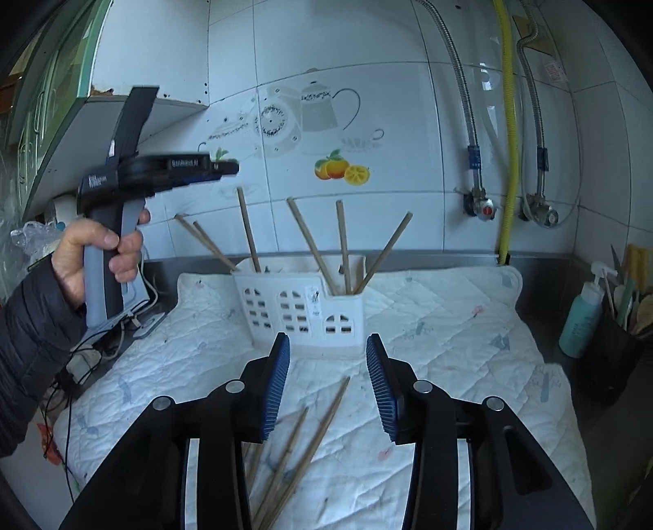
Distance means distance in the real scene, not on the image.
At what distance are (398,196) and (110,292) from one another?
44.0 cm

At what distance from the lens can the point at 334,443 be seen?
234 millimetres

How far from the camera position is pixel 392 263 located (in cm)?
45.5

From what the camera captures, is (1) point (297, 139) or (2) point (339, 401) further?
(1) point (297, 139)

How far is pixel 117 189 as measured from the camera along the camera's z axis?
5.42 inches

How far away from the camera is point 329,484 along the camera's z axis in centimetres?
18.7

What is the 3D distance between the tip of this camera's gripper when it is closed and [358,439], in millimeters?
183

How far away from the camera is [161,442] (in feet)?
0.16

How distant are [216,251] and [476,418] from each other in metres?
0.35

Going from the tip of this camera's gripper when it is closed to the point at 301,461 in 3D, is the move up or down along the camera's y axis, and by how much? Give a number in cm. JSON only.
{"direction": "down", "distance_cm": 16.0}

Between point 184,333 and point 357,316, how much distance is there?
0.37m

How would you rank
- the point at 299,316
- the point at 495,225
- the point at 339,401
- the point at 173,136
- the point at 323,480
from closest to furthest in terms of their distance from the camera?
1. the point at 323,480
2. the point at 339,401
3. the point at 299,316
4. the point at 495,225
5. the point at 173,136

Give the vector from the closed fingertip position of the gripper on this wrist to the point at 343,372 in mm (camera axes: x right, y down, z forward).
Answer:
(24, 100, 213)

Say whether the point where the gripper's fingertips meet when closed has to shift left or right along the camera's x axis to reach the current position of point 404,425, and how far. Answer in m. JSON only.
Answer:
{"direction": "right", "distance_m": 0.023}

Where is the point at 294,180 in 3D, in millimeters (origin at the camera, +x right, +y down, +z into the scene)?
(-60, -185, 454)

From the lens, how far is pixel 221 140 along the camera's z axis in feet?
1.47

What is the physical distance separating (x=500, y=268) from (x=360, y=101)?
1.286ft

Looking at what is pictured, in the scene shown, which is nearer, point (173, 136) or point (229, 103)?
point (229, 103)

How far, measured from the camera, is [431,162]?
376 mm

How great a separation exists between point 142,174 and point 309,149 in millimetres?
335

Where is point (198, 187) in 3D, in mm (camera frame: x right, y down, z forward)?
(-297, -210, 509)

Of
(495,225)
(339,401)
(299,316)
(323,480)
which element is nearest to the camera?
(323,480)

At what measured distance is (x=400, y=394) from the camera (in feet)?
0.24

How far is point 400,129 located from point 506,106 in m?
0.20

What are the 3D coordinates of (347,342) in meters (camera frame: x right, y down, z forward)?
(0.032, 0.096, 0.360)

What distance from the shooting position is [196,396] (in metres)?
0.31

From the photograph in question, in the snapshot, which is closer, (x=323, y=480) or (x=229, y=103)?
(x=323, y=480)
